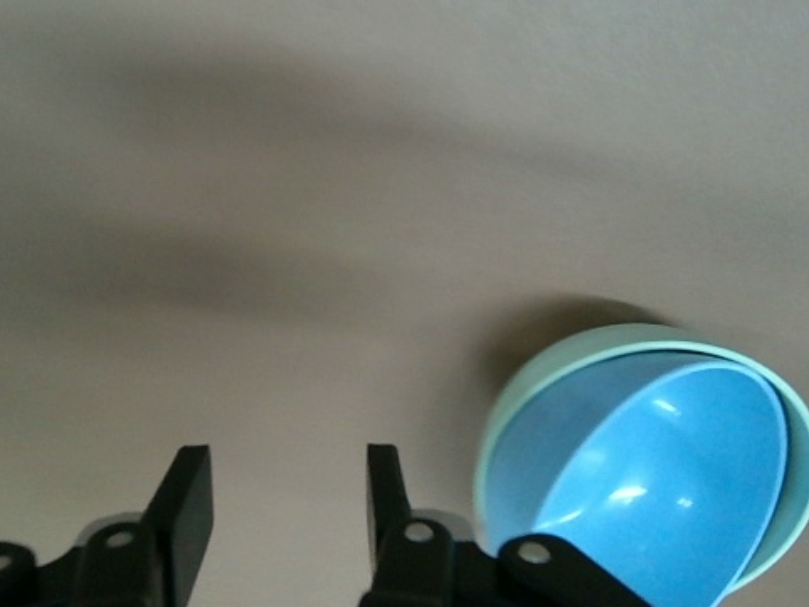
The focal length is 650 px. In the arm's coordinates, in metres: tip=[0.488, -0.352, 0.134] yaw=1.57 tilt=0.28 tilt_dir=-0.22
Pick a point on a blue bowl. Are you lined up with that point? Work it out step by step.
Blue bowl: pixel (653, 481)
Spot straight below the gripper: (325, 261)
Offset right in the picture ≈ 0.147 m
Offset up in the picture ≈ -0.093 m
Picture right, in the arm's axes = (cos(yaw), sin(yaw)) = (cos(1.57), sin(1.57)) = (0.001, 1.000)
Picture up, in the arm's axes = (-sin(yaw), cos(yaw)) = (-1.000, 0.001)
Move = offset right × picture right + offset up × picture up = 0.147 × (0.001, 1.000) + (-0.093) × (-1.000, 0.001) = (0.093, 0.147) m
New position = tip + move = (0.488, -0.352) + (0.093, 0.147) = (0.581, -0.205) m
Length of the move = √(0.093² + 0.147²) = 0.174 m
Lined up (within 0.02 m)? 0.174 ≥ 0.02, so no
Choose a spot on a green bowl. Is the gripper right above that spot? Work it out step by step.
Green bowl: pixel (522, 394)
Spot straight below the gripper: (325, 261)
Offset right in the picture ≈ 0.079 m
Offset up in the picture ≈ -0.032 m
Picture right, in the arm's axes = (cos(yaw), sin(yaw)) = (cos(1.57), sin(1.57)) = (0.001, 1.000)
Picture up, in the arm's axes = (-sin(yaw), cos(yaw)) = (-1.000, 0.001)
Move = offset right × picture right + offset up × picture up = 0.079 × (0.001, 1.000) + (-0.032) × (-1.000, 0.001) = (0.032, 0.079) m
New position = tip + move = (0.488, -0.352) + (0.032, 0.079) = (0.520, -0.273) m
Length of the move = √(0.032² + 0.079²) = 0.085 m
Lined up (within 0.02 m)? 0.085 ≥ 0.02, so no
